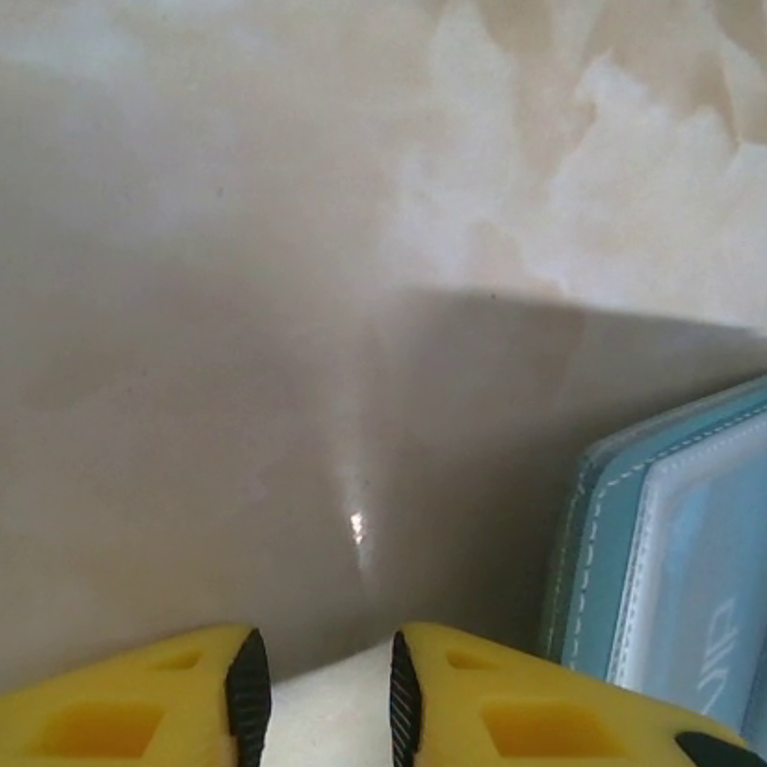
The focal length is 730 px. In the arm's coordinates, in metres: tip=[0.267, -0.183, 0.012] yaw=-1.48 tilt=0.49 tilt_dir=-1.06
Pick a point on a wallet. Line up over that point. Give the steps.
Wallet: at (736, 576)
Where the gripper would land: (318, 647)
Offset right in the image: about 0.055 m
Offset up in the image: about 0.006 m
Image right, in the arm's axes = (cos(yaw), sin(yaw)) = (cos(-1.48), sin(-1.48)) = (0.091, -0.996)
Image up, in the arm's axes = (-sin(yaw), cos(yaw)) = (0.996, 0.091)
Move = offset right * image right + offset up * image up = 0.055 * (0.091, -0.996) + 0.006 * (0.996, 0.091) = (0.011, -0.054) m
New position = tip + move = (0.267, -0.183) + (0.011, -0.054) = (0.278, -0.237) m
Distance to move = sqrt(0.011^2 + (-0.054)^2) = 0.055 m
Lined up to begin with (within 0.02 m)? 0.055 >= 0.02, so no
